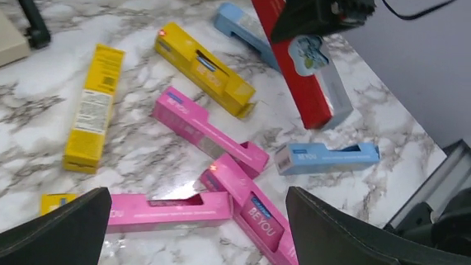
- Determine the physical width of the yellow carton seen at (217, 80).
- 47mm
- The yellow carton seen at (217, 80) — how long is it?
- 171mm
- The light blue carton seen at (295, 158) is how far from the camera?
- 430mm
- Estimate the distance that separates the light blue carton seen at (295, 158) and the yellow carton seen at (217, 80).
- 155mm
